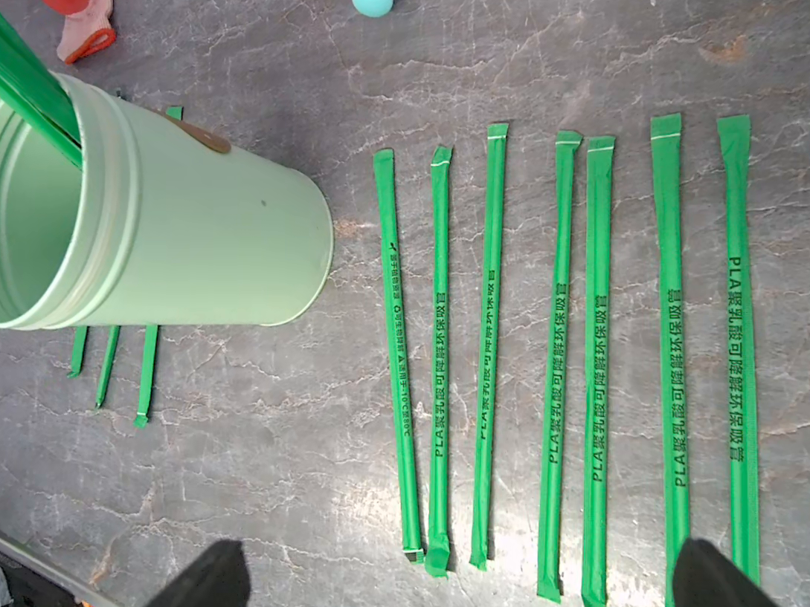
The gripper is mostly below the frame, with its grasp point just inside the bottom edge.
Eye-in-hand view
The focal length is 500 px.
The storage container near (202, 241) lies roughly 20.7 centimetres from the fingertips.
